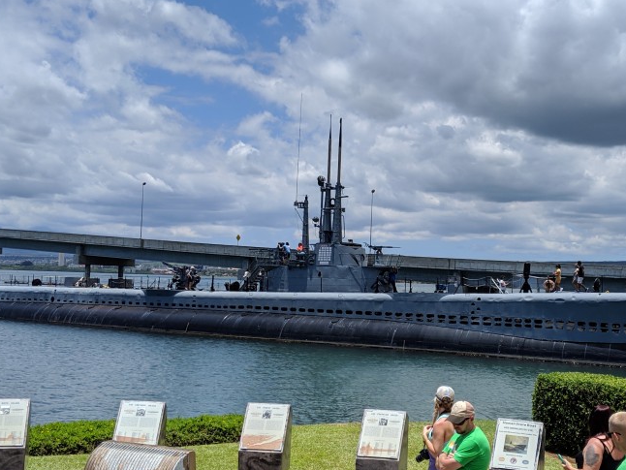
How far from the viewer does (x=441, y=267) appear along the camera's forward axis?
7064 centimetres

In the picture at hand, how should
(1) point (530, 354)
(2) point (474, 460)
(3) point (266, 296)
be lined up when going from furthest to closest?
(3) point (266, 296)
(1) point (530, 354)
(2) point (474, 460)

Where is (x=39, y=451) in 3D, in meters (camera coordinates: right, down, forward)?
(-4.13, 3.30, 13.02)

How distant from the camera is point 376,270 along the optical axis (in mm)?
43730

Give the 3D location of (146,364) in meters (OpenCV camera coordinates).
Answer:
(-6.39, 5.07, 32.74)

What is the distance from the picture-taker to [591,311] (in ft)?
106

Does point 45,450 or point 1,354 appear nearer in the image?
point 45,450

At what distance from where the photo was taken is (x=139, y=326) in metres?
45.9

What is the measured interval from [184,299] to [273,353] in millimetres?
12262

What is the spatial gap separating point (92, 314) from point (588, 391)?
4039cm

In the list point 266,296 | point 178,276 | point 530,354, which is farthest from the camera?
point 178,276

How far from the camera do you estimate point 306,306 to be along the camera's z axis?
41.8m

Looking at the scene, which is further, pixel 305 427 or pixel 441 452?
pixel 305 427

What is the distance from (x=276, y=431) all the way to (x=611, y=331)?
81.6 ft

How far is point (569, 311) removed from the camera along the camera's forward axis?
32.9m

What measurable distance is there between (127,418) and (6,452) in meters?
1.49

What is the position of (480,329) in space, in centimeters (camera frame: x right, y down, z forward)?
(744, 420, 3551)

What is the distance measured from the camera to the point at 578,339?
107ft

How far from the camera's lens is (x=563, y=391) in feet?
40.3

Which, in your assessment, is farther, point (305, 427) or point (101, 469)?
point (305, 427)

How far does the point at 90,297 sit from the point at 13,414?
4179 centimetres

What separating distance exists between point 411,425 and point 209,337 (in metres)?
28.3

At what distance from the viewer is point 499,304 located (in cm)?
3545
